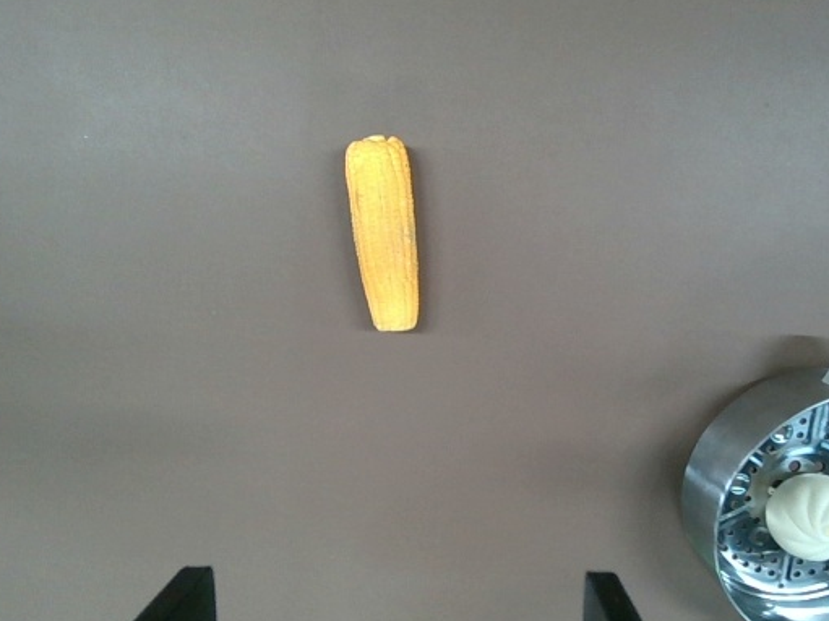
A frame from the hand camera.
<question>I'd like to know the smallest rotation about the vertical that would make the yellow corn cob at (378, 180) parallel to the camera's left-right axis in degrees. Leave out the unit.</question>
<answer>85</answer>
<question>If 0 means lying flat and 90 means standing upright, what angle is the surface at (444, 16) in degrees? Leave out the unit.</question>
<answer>0</answer>
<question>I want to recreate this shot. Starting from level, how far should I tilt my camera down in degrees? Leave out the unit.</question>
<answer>80</answer>
